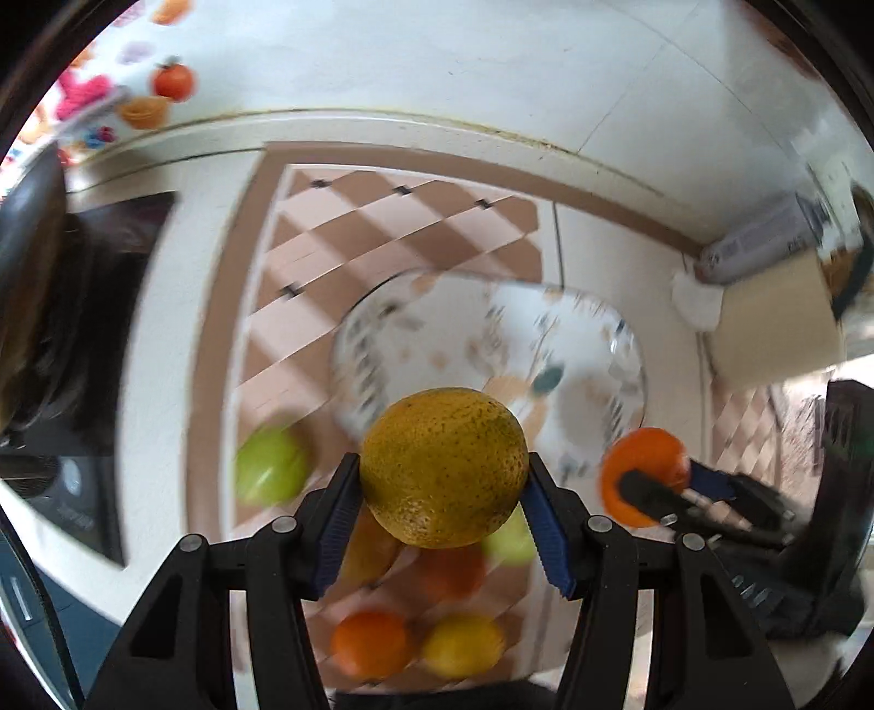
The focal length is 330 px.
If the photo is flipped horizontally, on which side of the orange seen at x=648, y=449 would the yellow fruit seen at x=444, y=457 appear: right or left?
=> right
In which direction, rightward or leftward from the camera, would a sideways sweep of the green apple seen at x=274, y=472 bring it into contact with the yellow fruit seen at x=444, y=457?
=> rightward
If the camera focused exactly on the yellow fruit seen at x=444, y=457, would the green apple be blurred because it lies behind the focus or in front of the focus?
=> behind the focus
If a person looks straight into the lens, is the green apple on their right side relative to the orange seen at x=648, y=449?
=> yes
